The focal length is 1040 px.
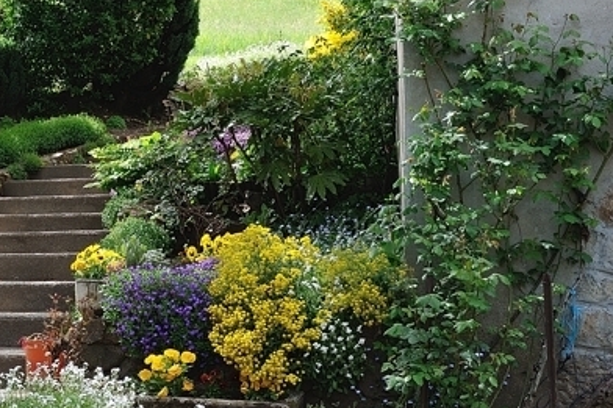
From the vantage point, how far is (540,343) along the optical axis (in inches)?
221

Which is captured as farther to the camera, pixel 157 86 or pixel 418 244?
pixel 157 86

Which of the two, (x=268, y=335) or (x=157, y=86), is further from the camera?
(x=157, y=86)

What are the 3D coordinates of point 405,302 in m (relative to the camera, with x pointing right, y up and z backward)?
(0.54, -0.54, -5.67)

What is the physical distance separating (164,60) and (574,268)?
27.2 ft

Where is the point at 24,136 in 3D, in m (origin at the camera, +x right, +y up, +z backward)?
(-2.89, 0.69, -10.50)

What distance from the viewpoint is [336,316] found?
19.1ft

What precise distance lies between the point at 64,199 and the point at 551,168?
479 cm

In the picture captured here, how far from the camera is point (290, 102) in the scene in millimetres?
7329

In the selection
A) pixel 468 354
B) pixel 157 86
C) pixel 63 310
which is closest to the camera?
pixel 468 354

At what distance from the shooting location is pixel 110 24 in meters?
12.2

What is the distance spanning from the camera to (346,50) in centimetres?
888

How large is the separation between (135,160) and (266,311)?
11.3 feet

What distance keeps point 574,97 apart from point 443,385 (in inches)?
66.5

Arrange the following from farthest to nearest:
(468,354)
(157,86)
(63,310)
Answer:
(157,86) → (63,310) → (468,354)

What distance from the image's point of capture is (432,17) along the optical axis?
5572 mm

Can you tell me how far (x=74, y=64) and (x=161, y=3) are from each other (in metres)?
1.29

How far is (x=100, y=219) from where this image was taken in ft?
27.8

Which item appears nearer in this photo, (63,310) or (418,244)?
(418,244)

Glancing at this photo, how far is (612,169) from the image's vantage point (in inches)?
223

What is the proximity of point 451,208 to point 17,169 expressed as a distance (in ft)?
18.2

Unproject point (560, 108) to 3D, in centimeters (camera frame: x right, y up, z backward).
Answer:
(134, 50, -556)

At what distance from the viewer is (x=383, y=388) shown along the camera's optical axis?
5752 millimetres
